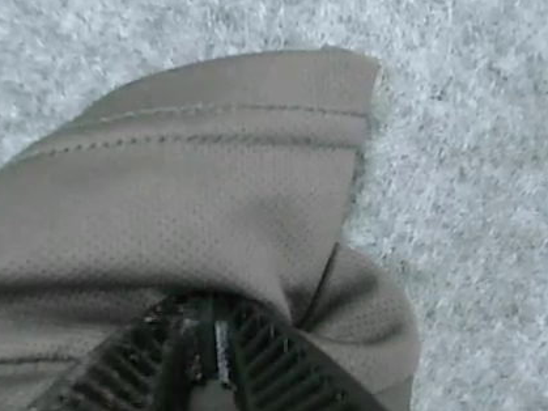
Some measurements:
Of point x=156, y=246 and the worktop at x=523, y=195, nearest the camera position is point x=156, y=246.
The dark shirt at x=144, y=195 and the worktop at x=523, y=195 are 10 cm apart.
The estimated depth of the dark shirt at x=144, y=195 from the camera is 12 cm.
Measured point to point, point x=377, y=113 and point x=432, y=268 are 4 cm apart.
The actual distance between point x=187, y=71 and point x=284, y=301 is close to 6 cm.
The Euclidean distance from point x=156, y=246 to point x=385, y=98 measures 7 cm.
